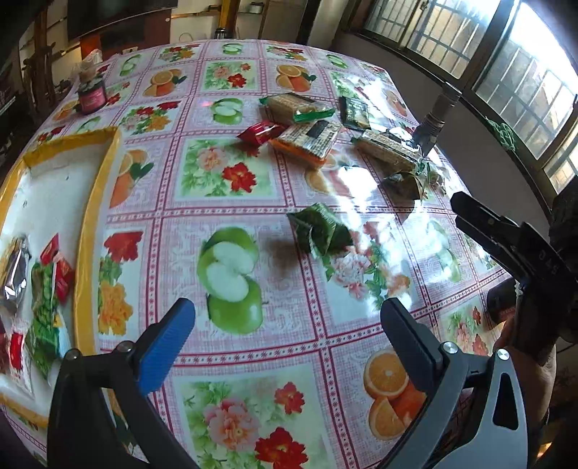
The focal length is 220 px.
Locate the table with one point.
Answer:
(275, 364)

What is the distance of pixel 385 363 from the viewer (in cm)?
15.0

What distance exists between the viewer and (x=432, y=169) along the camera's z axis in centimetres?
28.9

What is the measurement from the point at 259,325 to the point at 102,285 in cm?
13.2

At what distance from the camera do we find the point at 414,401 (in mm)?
132

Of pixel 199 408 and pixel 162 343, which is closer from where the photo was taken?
pixel 162 343

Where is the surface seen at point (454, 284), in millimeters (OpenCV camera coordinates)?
(201, 55, 207)

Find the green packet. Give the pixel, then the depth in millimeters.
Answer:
(322, 233), 165 millimeters

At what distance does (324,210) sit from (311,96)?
0.28 meters

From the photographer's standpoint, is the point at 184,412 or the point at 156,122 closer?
the point at 184,412

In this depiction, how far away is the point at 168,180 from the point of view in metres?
0.19

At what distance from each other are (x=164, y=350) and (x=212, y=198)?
147 mm

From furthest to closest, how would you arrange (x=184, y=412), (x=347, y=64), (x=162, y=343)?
(x=347, y=64) > (x=184, y=412) > (x=162, y=343)

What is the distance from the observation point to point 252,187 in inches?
8.30

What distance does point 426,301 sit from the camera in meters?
0.19

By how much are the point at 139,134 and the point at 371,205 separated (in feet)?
1.00

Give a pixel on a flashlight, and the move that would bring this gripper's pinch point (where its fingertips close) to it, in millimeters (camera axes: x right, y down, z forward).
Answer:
(435, 117), offset (253, -241, 144)

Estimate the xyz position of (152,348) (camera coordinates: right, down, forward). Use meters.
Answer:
(-0.050, 0.041, 0.064)

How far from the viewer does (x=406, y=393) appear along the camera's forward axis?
0.14m

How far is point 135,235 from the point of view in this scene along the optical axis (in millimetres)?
159

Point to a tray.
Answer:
(90,224)
